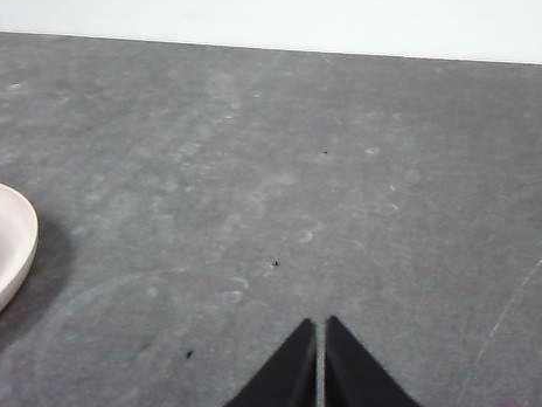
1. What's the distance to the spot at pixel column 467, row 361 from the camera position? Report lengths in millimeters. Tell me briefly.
The spot at pixel column 467, row 361 lies at roughly 260 mm from the camera.
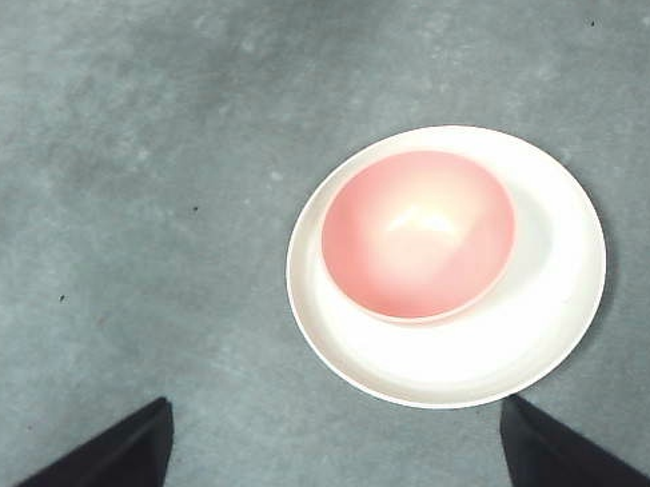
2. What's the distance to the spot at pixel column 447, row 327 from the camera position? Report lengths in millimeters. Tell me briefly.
The spot at pixel column 447, row 327 lies at roughly 386 mm from the camera.
